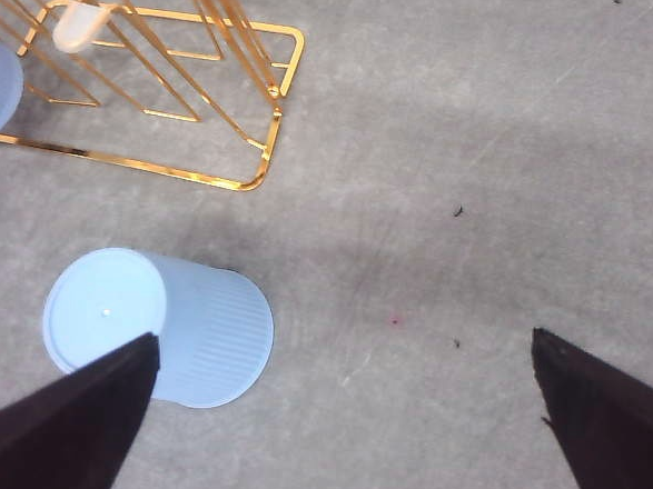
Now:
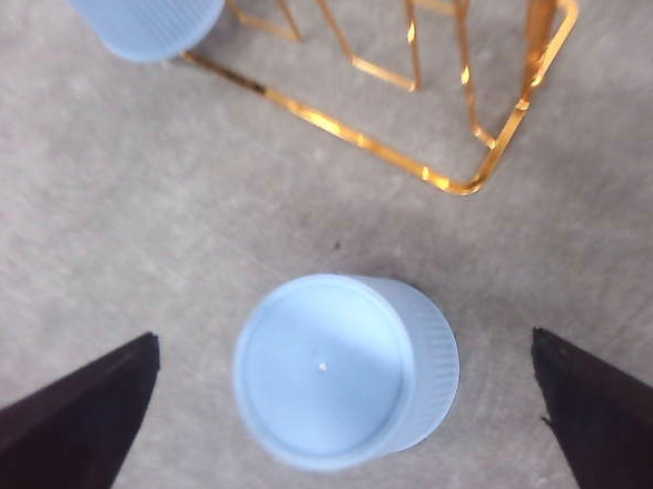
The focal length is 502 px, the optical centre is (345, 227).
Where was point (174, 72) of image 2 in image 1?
[2, 157]
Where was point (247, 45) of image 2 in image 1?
[60, 120]
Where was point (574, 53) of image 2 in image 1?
[307, 68]
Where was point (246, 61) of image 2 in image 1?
[62, 133]
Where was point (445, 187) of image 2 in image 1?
[236, 187]
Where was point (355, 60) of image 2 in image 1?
[147, 111]
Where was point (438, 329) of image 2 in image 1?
[232, 286]
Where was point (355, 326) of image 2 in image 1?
[123, 280]
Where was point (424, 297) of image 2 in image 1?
[235, 273]
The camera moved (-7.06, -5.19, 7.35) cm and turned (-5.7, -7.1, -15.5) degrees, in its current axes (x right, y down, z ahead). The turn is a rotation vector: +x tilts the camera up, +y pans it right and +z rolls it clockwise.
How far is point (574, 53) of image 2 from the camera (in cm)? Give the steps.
Same point in image 1: (307, 68)
Lens distortion: small
With the camera's turn undone = (307, 68) rotated by (5.7, 7.1, 15.5) degrees = (421, 15)
Parallax in x = 421 - 574 = -153 px
Pixels from centre = 421 - 345 = 76 px
Depth = (focal length · move right - pixels from centre · move ahead) / parallax = (502 · (-7.06) - 76 · 7.35) / (-153) = (-3544.12 - 558.6) / (-153) = -4102.72 / (-153) = 26.8 cm
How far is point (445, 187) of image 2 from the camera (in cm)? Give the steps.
Same point in image 1: (236, 187)
Lens distortion: small
With the camera's turn undone = (236, 187) rotated by (5.7, 7.1, 15.5) degrees = (319, 118)
Parallax in x = 319 - 445 = -126 px
Pixels from centre = 319 - 345 = -26 px
Depth = (focal length · move right - pixels from centre · move ahead) / parallax = (502 · (-7.06) - (-26) · 7.35) / (-126) = (-3544.12 - (-191.1)) / (-126) = -3353.02 / (-126) = 26.6 cm
